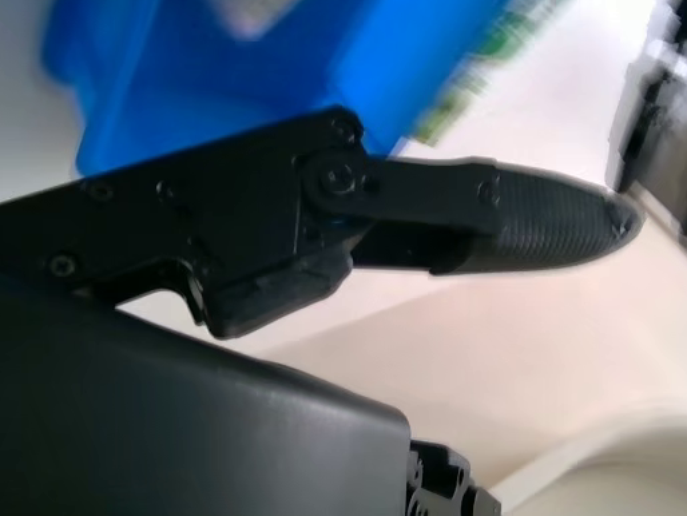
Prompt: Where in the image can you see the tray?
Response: (377, 38)

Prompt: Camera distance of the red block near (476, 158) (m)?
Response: I don't see any red block in this image.

